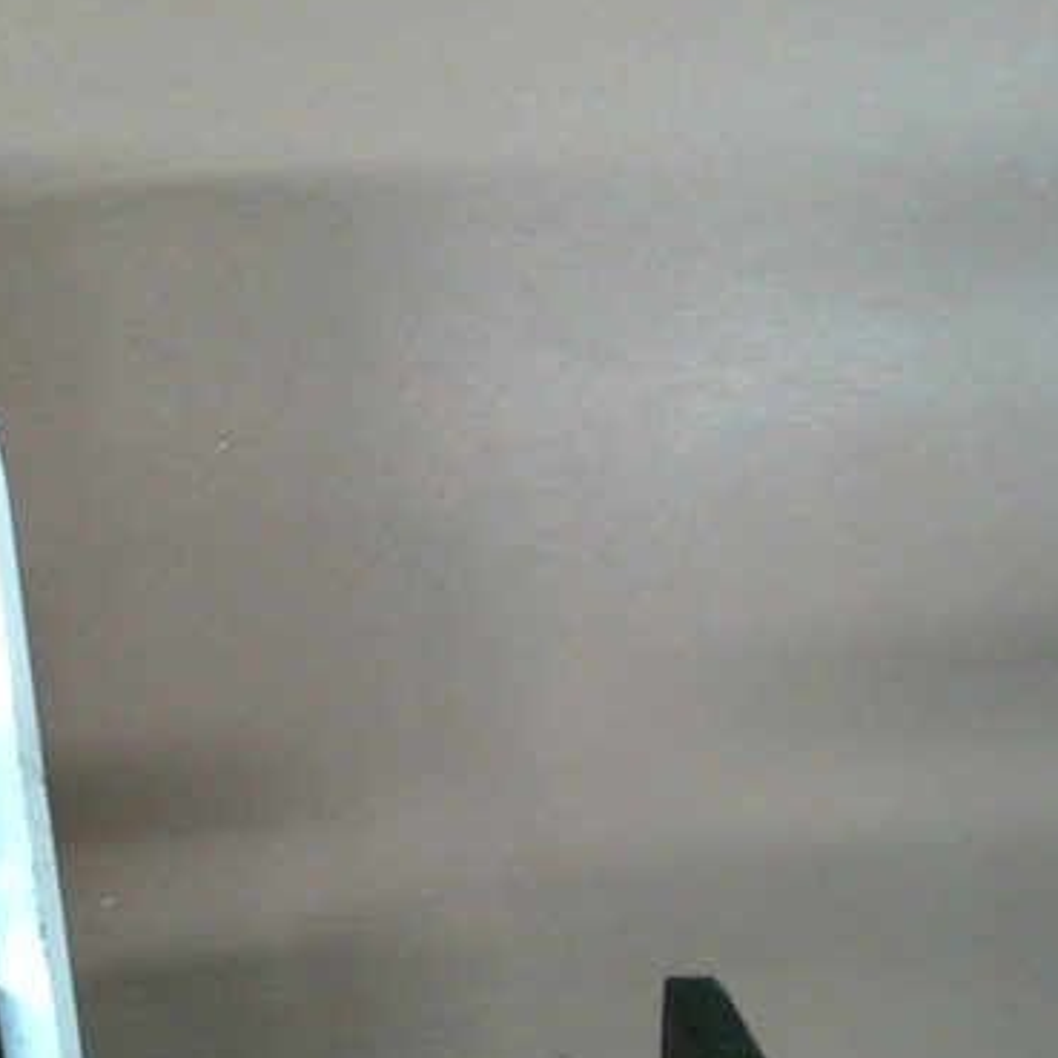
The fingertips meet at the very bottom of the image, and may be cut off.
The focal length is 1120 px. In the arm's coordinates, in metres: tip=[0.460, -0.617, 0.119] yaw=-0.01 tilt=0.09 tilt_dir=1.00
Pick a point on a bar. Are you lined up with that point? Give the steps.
Bar: at (12, 787)
Going straight down, the gripper lands at: (346, 859)
Gap right in the picture ~ -0.039 m
Gap up in the picture ~ 0.043 m
Picture right, in the arm's axes = (cos(yaw), sin(yaw)) = (cos(-0.01), sin(-0.01)) = (1.000, -0.010)
Picture up, in the arm's axes = (-sin(yaw), cos(yaw)) = (0.010, 1.000)
Move = gap right * picture right + gap up * picture up = -0.039 * (1.000, -0.010) + 0.043 * (0.010, 1.000) = (-0.039, 0.043) m
Goal = tip + move = (0.460, -0.617) + (-0.039, 0.043) = (0.421, -0.574) m
Distance to move = sqrt((-0.039)**2 + 0.043**2) = 0.058 m
Lined up (within 0.02 m)? 0.058 >= 0.02, so no
